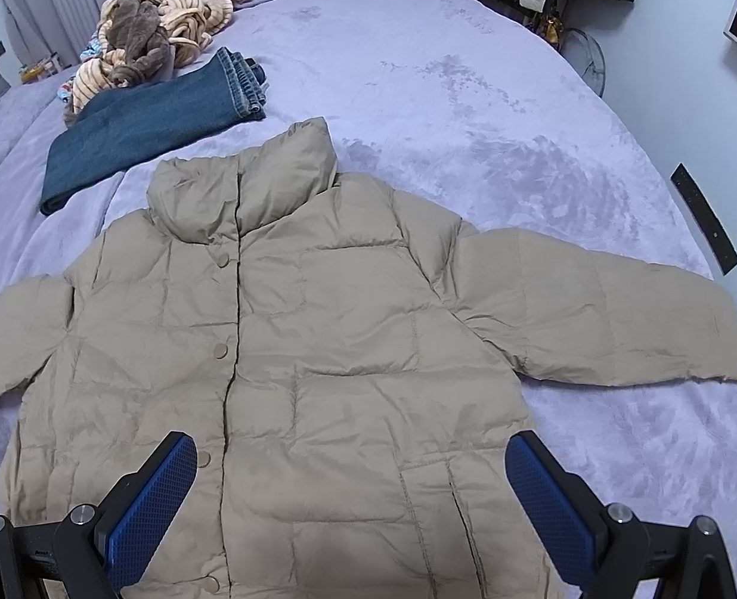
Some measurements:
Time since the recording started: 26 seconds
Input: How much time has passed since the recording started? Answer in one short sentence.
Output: 26 seconds have passed since the recording started.
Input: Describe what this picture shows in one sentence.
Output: A tan quilted jacket lies spread out on a lavender bedspread, with folded blue jeans and a bundle of soft fabric behind it and two gripper fingers in the foreground.
Input: Estimate depth: the spot at (231, 230). Roughly is fine.
Output: Roughly 370 mm.
Input: So how far away from us is the lavender plush bedspread near (479, 103) in this picture? Roughly is fine.
Output: Approximately 559 mm.
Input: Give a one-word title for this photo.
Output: Jacket
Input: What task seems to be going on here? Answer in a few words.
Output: Probably folding clothes
